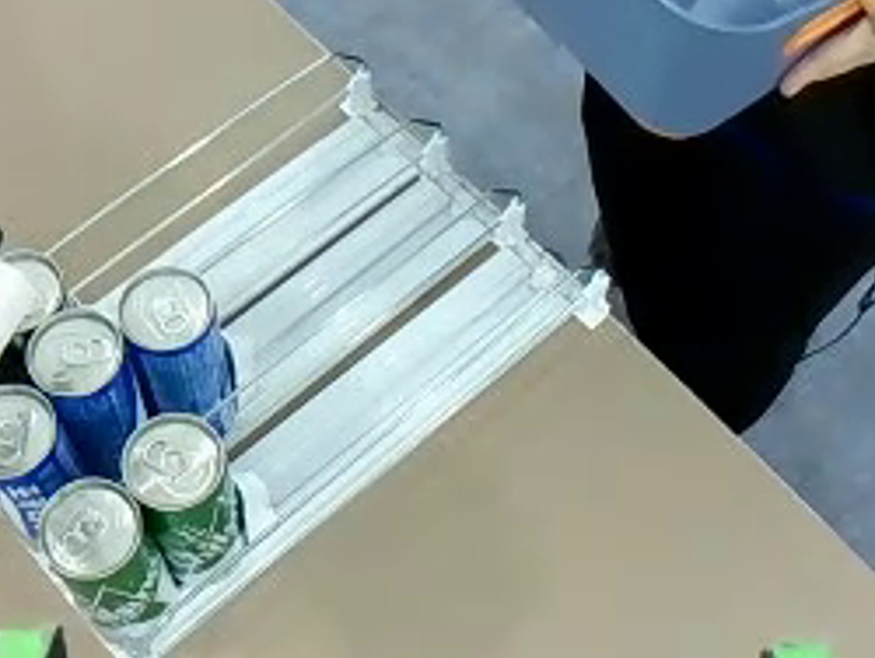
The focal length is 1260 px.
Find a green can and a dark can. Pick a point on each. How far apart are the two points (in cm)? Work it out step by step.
Green can: pixel (176, 463), depth ≈ 61.4 cm
Dark can: pixel (169, 320), depth ≈ 65.6 cm
Offset across the image ≈ 7.2 cm
Depth offset = 65.6 − 61.4 = 4.2 cm
Straight-line distance = √(offset across the image² + depth offset²) = √(7.2² + 4.2²) = 8.3 cm
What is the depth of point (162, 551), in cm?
65.3
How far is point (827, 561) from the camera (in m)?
0.734
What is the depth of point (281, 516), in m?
0.746
